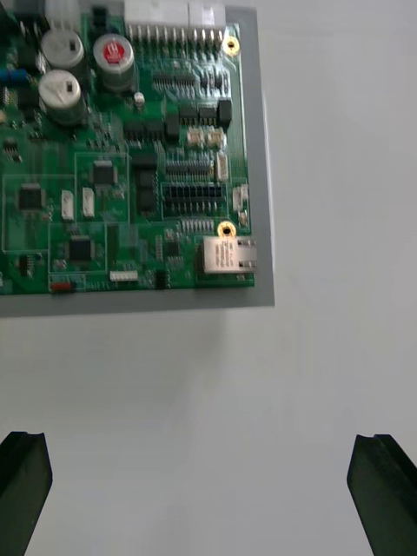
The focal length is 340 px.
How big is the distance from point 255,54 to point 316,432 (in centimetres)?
28.6

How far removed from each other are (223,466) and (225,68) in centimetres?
28.9

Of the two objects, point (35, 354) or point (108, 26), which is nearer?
point (108, 26)

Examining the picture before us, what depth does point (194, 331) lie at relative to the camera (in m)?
0.300

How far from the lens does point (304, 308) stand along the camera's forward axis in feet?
1.021

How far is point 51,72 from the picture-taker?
0.490ft

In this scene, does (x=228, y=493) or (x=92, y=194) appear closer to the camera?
(x=92, y=194)

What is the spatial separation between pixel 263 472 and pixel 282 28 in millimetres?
426

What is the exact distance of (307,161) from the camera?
0.331 meters

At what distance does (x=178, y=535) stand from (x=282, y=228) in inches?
10.88

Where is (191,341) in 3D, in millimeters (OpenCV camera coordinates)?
(-11, 55, 299)

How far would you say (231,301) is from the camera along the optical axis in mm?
168

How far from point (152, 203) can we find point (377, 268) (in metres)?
0.250

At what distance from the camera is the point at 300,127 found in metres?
0.335

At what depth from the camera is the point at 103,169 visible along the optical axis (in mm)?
166

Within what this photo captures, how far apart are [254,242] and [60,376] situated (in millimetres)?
215

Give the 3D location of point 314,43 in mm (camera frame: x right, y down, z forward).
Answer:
(115, -244, 348)

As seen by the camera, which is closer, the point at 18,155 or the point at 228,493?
the point at 18,155

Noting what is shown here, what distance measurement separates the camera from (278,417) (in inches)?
11.59

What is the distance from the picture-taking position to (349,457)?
0.970 ft

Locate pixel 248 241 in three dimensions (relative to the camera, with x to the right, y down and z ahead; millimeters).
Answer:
(21, -18, 159)
